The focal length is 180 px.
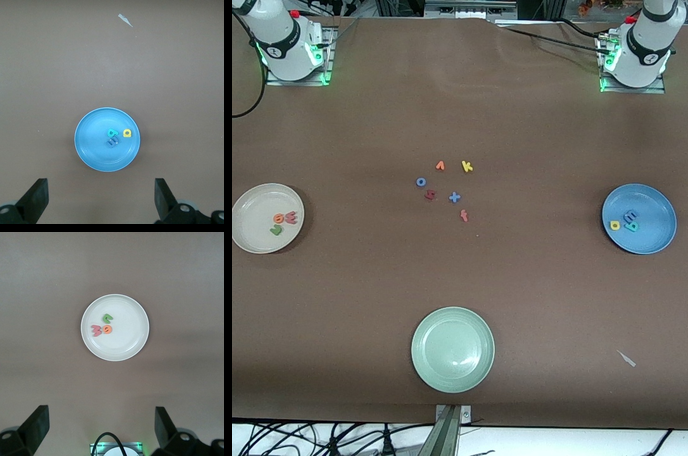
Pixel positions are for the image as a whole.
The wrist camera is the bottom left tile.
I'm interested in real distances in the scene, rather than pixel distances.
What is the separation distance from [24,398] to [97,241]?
55.2 centimetres

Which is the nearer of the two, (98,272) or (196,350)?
(98,272)

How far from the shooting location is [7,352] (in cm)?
57.7

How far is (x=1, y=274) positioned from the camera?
51.4 cm

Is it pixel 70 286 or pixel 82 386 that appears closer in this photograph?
pixel 70 286

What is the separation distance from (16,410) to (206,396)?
66.6 cm

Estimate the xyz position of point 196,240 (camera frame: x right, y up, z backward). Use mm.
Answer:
(230, 282, -483)

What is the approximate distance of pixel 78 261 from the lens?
502 mm

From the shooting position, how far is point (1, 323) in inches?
21.74

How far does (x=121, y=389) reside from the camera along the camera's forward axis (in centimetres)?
60.8

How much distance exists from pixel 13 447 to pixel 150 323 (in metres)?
0.493

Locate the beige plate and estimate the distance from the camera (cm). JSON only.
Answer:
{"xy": [128, 337], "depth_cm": 55.4}

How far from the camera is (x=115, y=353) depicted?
0.565 metres

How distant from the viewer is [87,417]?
641mm

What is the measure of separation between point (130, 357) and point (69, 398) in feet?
0.837

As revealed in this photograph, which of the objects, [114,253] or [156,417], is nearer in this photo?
[156,417]

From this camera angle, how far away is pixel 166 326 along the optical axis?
0.547 metres

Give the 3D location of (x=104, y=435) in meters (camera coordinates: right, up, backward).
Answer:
(-0.026, -0.338, -0.661)
